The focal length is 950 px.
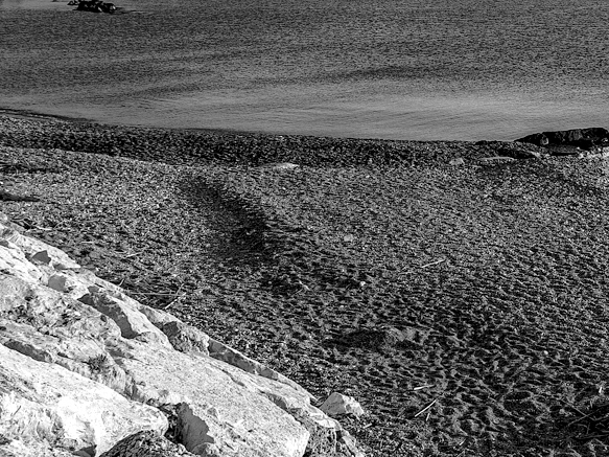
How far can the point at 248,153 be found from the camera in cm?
2690

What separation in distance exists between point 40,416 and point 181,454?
83 cm

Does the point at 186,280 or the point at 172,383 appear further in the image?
the point at 186,280

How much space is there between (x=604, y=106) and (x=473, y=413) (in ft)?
95.0

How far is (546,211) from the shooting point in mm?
19022

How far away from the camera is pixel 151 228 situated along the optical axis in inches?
686

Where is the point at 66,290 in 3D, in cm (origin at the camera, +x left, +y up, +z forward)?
(244, -64, 1056)

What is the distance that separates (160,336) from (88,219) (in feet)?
28.5

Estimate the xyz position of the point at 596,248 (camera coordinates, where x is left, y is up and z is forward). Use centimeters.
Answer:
(-521, -37, 1636)

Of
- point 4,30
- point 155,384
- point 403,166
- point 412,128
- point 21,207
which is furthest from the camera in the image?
point 4,30

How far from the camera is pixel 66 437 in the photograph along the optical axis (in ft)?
19.5

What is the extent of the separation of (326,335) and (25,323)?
5.03m

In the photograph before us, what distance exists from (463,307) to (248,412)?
6177mm

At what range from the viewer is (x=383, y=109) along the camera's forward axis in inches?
1452

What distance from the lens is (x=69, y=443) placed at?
19.5 ft

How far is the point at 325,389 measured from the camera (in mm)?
11089

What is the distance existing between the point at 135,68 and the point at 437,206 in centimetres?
3402

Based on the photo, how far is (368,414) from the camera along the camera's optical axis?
10.3 meters

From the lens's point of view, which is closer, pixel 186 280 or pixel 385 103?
pixel 186 280

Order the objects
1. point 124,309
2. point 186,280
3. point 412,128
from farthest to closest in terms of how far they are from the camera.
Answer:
point 412,128, point 186,280, point 124,309

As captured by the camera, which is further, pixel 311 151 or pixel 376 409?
pixel 311 151

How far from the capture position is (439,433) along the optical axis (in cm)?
998

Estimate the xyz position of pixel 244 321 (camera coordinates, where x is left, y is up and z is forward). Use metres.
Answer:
(0.75, -1.24, 13.05)
